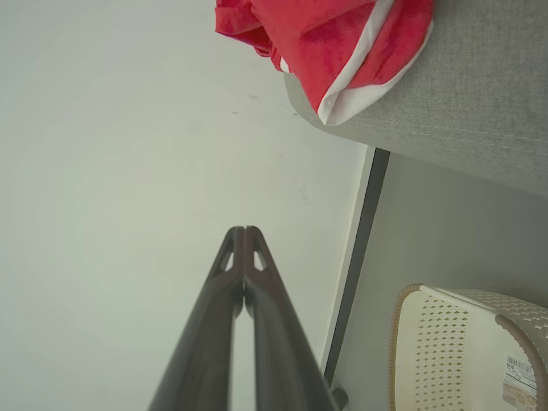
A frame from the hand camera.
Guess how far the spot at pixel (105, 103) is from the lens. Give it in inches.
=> about 20.8 inches
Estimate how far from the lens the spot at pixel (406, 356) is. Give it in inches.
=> about 19.0 inches
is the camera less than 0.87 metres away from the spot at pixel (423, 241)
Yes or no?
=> yes
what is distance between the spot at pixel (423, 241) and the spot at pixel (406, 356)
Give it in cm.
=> about 23.7 centimetres
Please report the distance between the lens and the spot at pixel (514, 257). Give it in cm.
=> about 43.2 centimetres
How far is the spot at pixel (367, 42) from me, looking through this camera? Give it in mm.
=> about 166 millimetres
